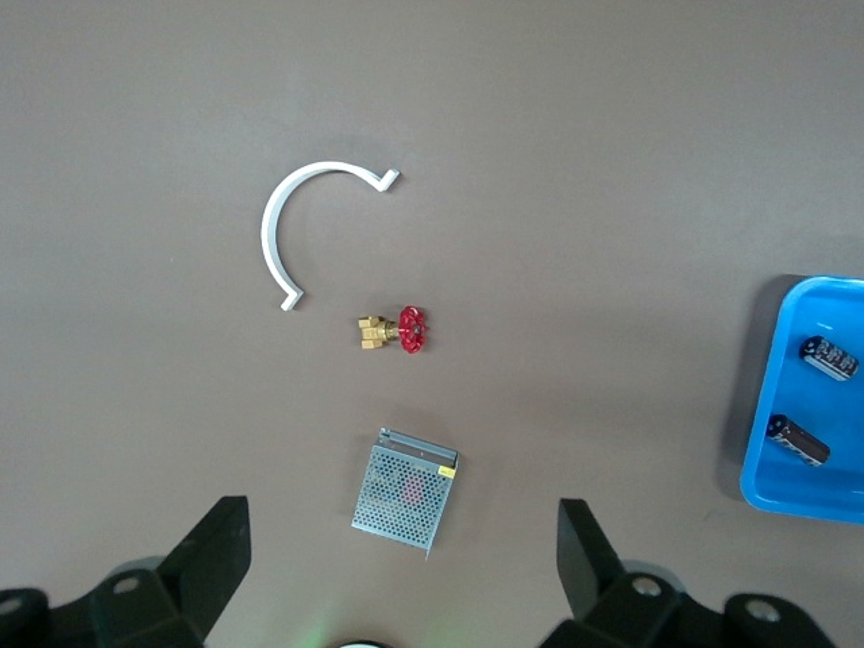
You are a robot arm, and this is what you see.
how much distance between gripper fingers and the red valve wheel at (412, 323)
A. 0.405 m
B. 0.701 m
A. 0.405 m
